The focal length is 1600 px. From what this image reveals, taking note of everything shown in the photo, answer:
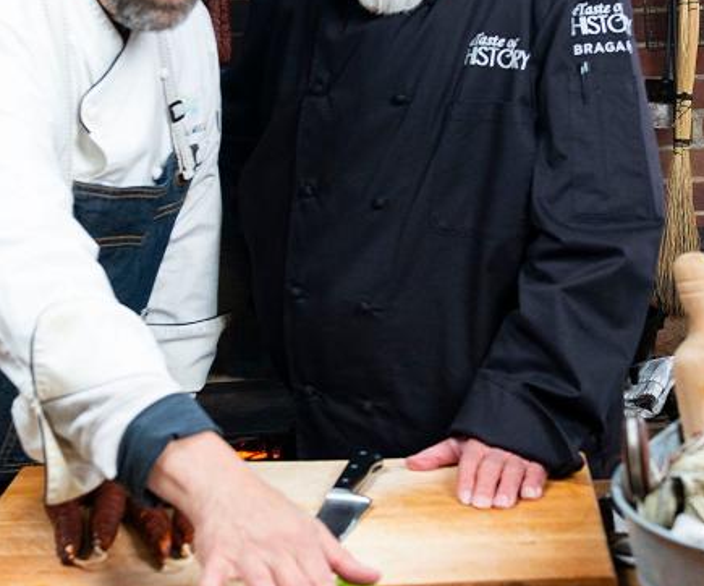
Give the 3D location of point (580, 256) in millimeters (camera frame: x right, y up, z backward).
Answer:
(326, 52, -2271)

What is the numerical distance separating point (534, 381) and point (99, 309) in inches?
27.6

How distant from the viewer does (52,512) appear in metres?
1.77

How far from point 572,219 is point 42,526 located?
875mm

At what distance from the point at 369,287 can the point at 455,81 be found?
0.34 metres

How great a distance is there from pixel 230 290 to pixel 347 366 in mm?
260

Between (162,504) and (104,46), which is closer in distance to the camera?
(162,504)

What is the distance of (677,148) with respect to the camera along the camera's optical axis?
3.63 metres

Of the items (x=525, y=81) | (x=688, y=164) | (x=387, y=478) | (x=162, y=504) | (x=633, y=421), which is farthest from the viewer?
(x=688, y=164)

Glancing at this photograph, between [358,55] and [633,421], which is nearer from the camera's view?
[633,421]

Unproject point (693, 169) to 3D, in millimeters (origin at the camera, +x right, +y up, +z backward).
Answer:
(828, 300, -3827)

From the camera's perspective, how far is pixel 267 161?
260 centimetres

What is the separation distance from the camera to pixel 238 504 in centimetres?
152

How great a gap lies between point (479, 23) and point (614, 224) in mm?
391

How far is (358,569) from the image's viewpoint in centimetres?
151

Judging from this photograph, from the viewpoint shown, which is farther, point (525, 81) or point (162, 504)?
point (525, 81)

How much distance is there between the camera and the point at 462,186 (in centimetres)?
242

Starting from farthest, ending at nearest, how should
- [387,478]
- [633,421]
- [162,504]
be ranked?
[387,478]
[162,504]
[633,421]

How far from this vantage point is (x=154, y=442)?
157 cm

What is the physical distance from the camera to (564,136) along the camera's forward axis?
2.33 m

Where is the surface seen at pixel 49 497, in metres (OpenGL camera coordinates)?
(-0.32, -0.22, -1.72)

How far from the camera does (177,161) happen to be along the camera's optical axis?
91.9 inches

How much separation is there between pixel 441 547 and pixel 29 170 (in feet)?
2.02
